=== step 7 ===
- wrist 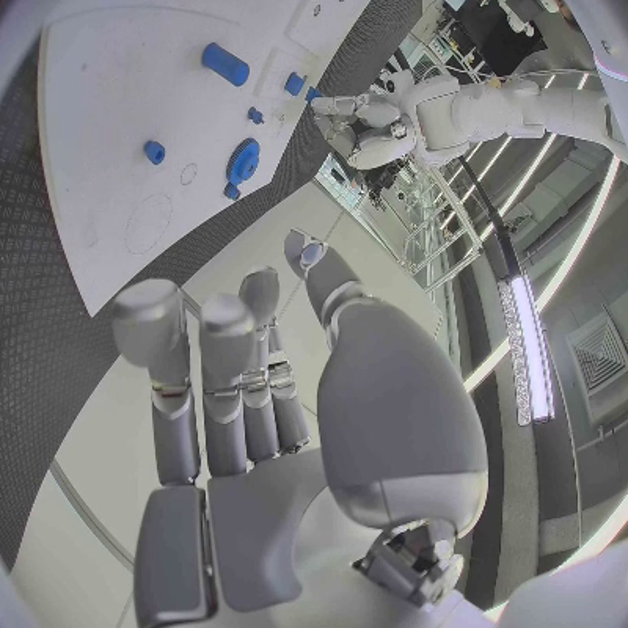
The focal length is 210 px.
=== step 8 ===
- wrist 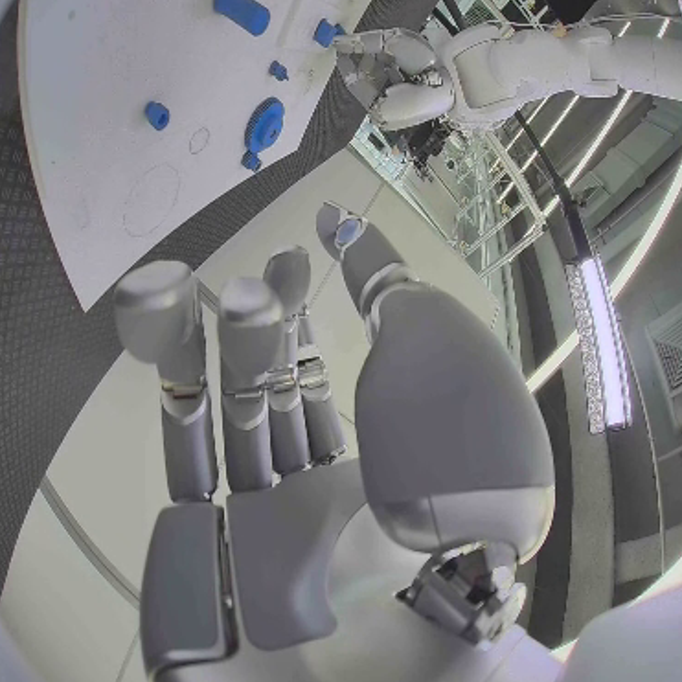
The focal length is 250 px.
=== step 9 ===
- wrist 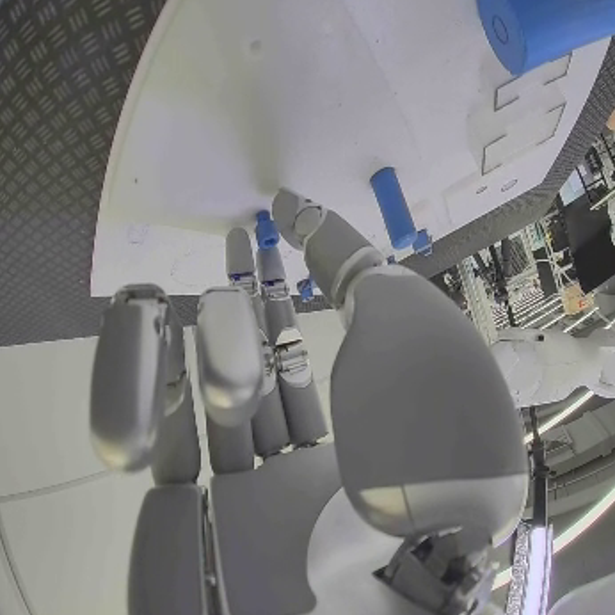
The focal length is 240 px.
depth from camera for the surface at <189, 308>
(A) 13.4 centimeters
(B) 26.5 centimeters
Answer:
B
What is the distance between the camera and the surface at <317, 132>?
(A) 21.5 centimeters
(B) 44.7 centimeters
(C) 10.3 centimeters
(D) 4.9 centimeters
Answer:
C
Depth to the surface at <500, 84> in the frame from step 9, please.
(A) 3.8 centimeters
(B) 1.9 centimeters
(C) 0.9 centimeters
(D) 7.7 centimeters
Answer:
D
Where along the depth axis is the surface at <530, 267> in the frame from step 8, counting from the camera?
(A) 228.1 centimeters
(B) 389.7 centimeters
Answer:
A
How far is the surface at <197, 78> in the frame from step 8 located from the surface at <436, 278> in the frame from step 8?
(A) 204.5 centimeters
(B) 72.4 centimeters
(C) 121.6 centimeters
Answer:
C
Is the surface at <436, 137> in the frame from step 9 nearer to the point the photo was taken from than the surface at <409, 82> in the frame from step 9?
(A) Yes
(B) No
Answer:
B
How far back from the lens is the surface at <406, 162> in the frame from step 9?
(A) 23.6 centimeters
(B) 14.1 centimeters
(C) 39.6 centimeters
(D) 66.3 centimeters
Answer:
B
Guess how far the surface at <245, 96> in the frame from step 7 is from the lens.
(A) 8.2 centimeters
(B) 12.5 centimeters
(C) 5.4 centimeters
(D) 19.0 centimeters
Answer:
D
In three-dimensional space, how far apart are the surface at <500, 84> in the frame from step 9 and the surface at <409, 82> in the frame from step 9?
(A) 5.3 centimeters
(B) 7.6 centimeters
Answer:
A
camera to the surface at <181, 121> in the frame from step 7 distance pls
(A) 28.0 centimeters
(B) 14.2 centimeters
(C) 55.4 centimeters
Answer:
B
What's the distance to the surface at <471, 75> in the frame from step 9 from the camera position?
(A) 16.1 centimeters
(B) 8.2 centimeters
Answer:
B
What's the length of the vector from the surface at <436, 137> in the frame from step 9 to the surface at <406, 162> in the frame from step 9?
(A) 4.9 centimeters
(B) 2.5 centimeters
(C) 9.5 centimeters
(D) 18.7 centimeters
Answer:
B
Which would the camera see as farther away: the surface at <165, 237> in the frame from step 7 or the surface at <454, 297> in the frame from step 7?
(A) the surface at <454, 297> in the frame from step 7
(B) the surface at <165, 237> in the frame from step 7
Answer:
A
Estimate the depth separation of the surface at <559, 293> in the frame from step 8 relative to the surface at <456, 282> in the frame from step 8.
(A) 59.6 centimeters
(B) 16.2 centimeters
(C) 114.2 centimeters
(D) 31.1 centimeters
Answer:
A
